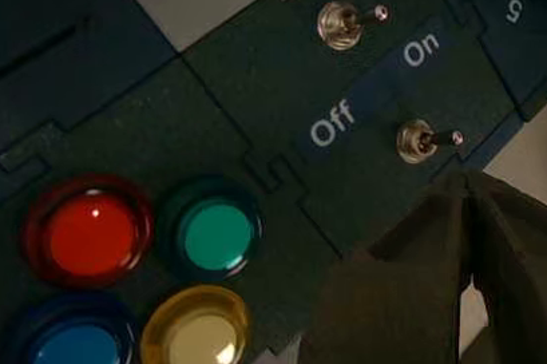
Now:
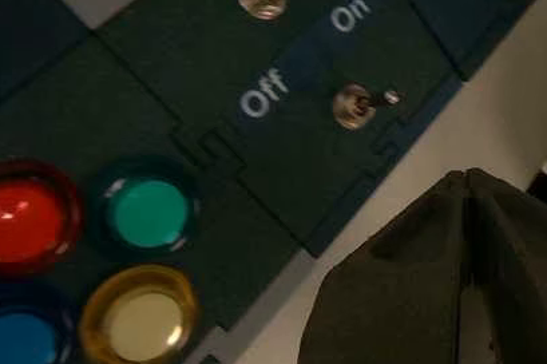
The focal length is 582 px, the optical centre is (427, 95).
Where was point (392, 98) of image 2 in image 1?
[458, 139]
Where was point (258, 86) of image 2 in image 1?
[328, 115]
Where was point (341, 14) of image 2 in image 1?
[413, 48]
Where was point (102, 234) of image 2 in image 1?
[170, 252]
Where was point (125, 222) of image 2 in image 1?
[192, 242]
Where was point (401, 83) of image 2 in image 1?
[464, 120]
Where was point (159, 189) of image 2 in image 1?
[226, 212]
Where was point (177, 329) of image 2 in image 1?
[230, 352]
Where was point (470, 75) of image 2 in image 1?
[530, 116]
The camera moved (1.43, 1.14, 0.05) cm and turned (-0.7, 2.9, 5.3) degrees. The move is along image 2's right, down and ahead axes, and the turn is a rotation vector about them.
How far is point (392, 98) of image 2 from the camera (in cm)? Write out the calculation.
In image 1: (458, 139)
Lens distortion: small
Without the rotation = (458, 139) rotated by (0.7, -2.9, -5.3) degrees = (432, 130)
Shift in x = 432 - 392 = 40 px
Pixels from centre = 432 - 427 = 5 px
Depth = (focal length * move right - pixels from centre * move ahead) / shift = (582 * 1.43 - 5 * 0.05) / 40 = (832.26 - 0.25) / 40 = 832.01 / 40 = 20.8 cm
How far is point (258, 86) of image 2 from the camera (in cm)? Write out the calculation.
In image 1: (328, 115)
Lens distortion: small
Without the rotation = (328, 115) rotated by (0.7, -2.9, -5.3) degrees = (299, 119)
Shift in x = 299 - 258 = 41 px
Pixels from centre = 299 - 427 = -128 px
Depth = (focal length * move right - pixels from centre * move ahead) / shift = (582 * 1.43 - (-128) * 0.05) / 41 = (832.26 - (-6.4)) / 41 = 838.66 / 41 = 20.5 cm
